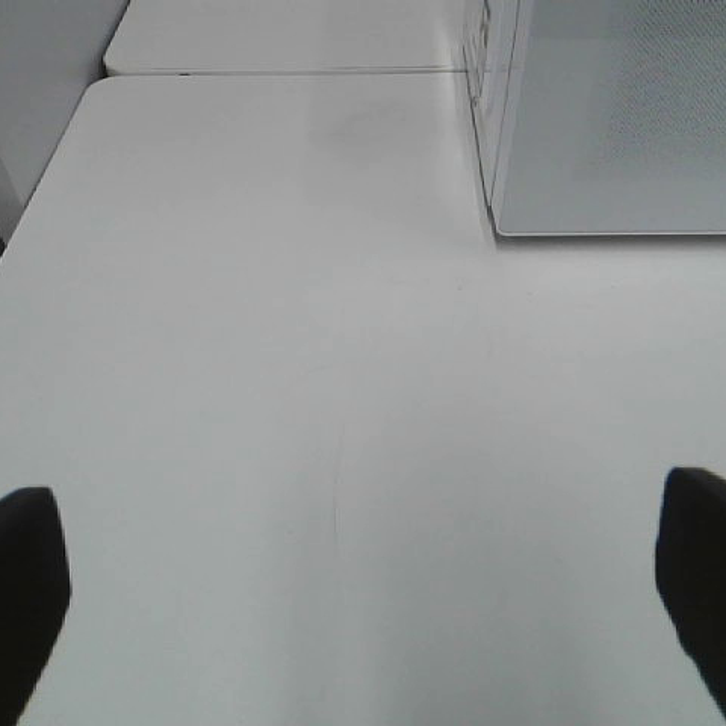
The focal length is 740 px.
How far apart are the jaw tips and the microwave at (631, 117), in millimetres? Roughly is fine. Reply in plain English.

405 mm, roughly.

